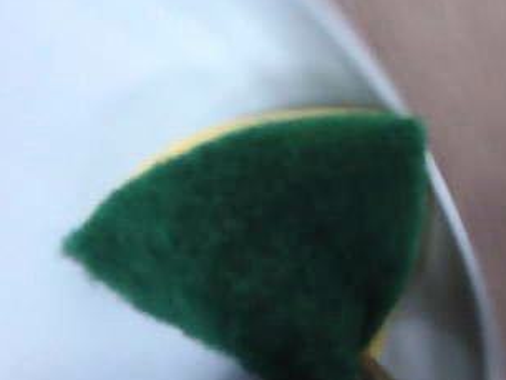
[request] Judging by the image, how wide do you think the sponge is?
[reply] 1.9 inches.
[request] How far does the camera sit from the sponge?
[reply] 4.7 inches.
